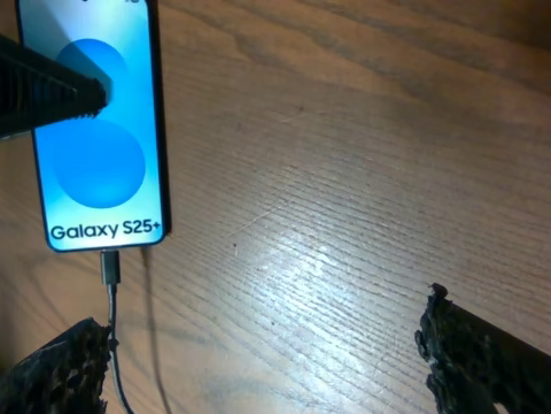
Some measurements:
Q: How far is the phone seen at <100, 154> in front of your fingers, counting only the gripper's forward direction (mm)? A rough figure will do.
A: About 156 millimeters.
